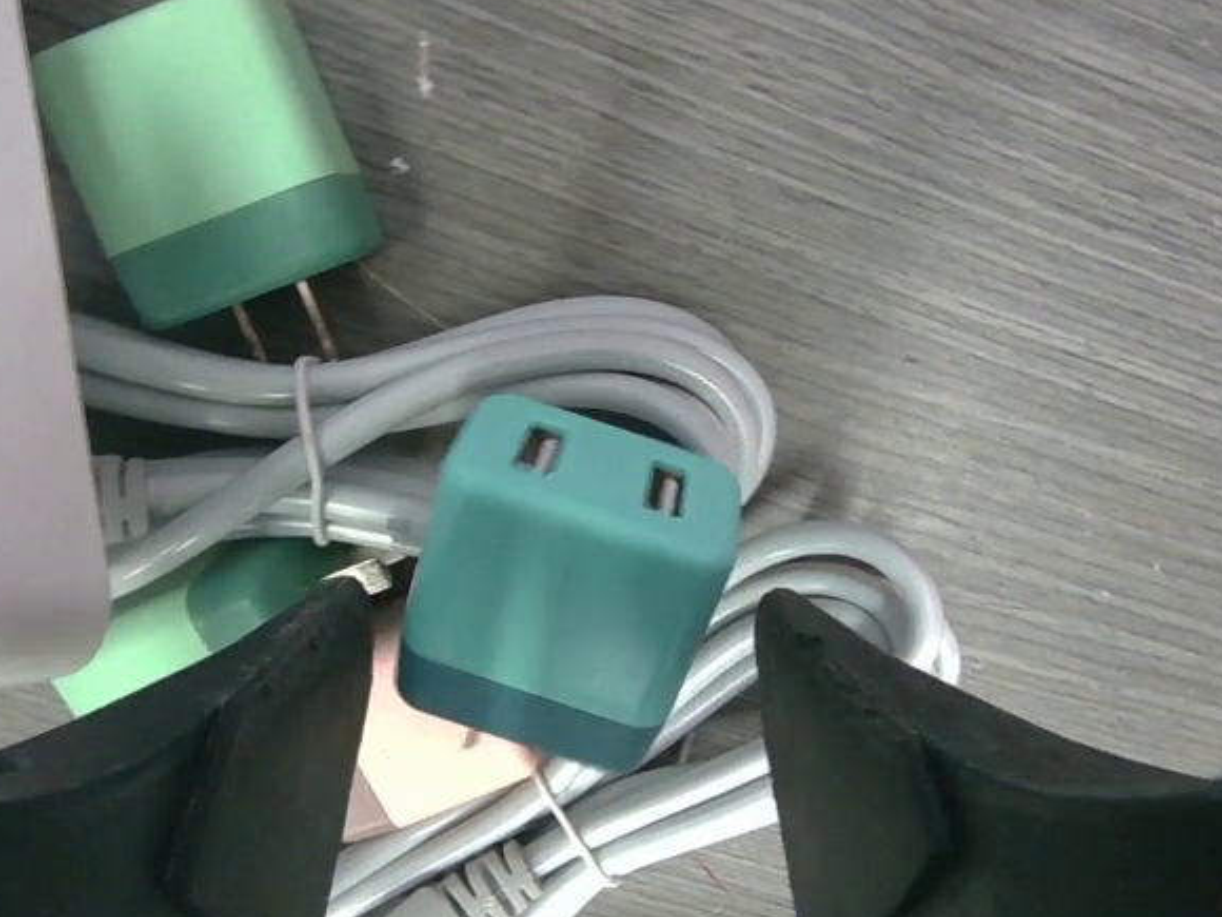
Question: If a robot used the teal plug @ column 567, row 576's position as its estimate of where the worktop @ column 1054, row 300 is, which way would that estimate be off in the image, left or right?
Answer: left

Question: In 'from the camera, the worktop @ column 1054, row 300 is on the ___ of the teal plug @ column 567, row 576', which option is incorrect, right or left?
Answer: left

